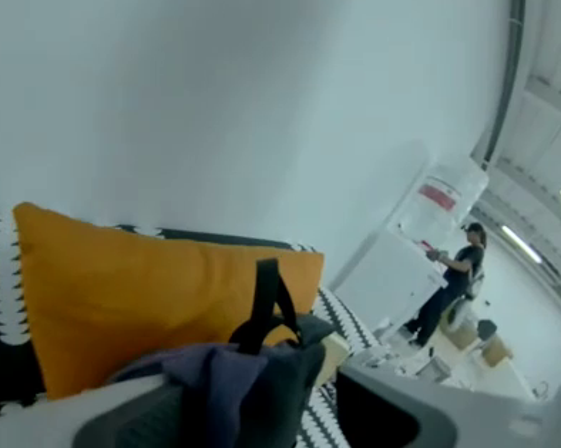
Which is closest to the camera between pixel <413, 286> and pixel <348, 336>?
Pixel <348, 336>
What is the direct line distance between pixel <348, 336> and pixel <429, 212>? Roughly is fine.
Roughly 787 millimetres
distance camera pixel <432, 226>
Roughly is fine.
Roughly 981 millimetres
